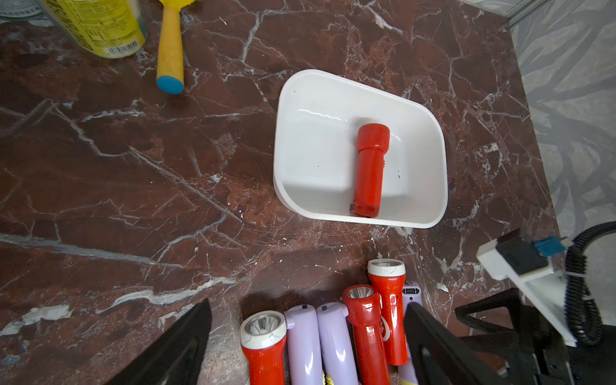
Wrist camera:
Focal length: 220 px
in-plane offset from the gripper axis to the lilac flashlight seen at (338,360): right by 3.7 cm, down by 18.2 cm
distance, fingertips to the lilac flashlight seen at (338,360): 20.0 cm
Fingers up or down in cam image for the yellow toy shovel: up
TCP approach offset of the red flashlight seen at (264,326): 8.2 cm
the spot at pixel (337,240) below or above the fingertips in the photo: above
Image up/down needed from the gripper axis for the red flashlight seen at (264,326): down
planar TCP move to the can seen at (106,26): left by 19.2 cm, up by 12.7 cm
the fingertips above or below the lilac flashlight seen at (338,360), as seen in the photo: above
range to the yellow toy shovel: 22.7 cm
